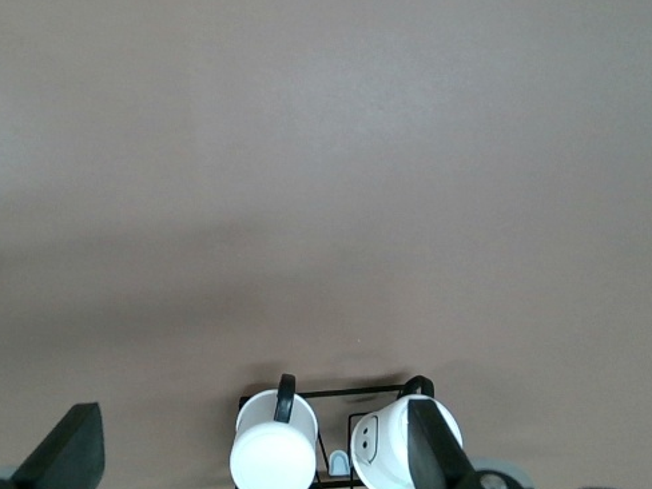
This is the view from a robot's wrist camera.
<question>The spot at pixel column 456, row 364 vs the spot at pixel column 151, row 34, which is nearer the lens?</question>
<answer>the spot at pixel column 151, row 34</answer>
<question>How far off is the spot at pixel column 433, row 295 from the spot at pixel column 456, row 364 (centimeters)? No need to be exact. Don't use digits.</question>
<answer>nine centimetres</answer>
<question>depth from camera for the spot at pixel column 445, row 115
Report lengths in centimeters. No need to be exact. Don't use digits.</question>
<answer>sixty-one centimetres</answer>
<question>Where along the depth axis is the spot at pixel column 218, row 178, counting from the camera (centimeters)? No need to be exact. Don't use digits.</question>
<answer>sixty-one centimetres</answer>
<question>Distance from camera to the spot at pixel column 441, row 82: does it exceed 80 centimetres? Reply YES or NO.</question>
<answer>NO</answer>
<question>How far is the spot at pixel column 163, row 254 away from the spot at pixel column 218, row 178 (centimeters)? No need to be exact. Don't use digits.</question>
<answer>twelve centimetres</answer>
<question>Depth reading at the spot at pixel column 163, row 254 (centimeters)? No need to be exact. Don't use digits.</question>
<answer>sixty-two centimetres</answer>
